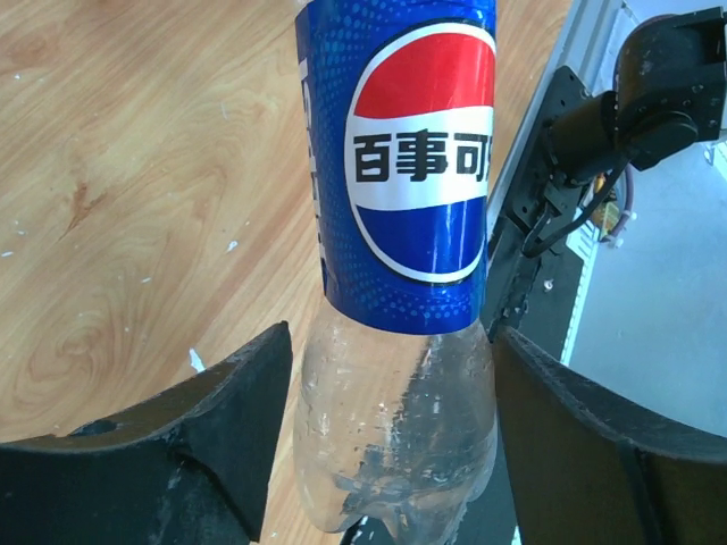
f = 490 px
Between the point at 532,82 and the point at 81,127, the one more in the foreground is the point at 81,127.
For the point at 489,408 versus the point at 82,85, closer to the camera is the point at 489,408.
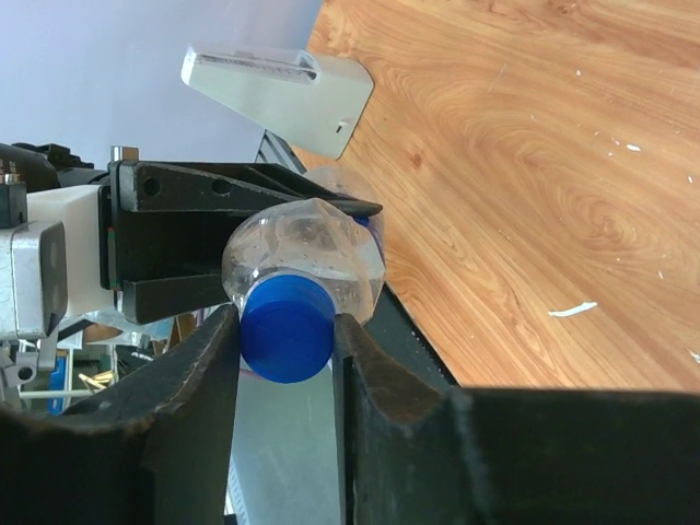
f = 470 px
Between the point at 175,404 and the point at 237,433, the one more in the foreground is the point at 175,404.
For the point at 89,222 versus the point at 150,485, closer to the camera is the point at 150,485.
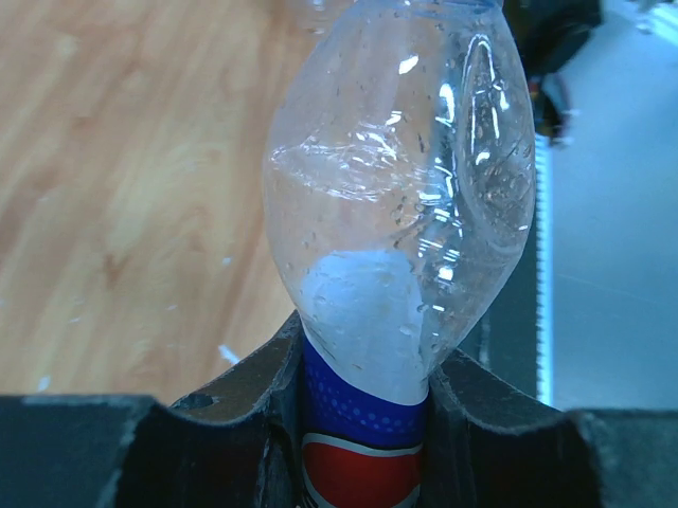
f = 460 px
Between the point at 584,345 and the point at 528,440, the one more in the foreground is the point at 528,440.
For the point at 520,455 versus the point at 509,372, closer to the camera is the point at 520,455.
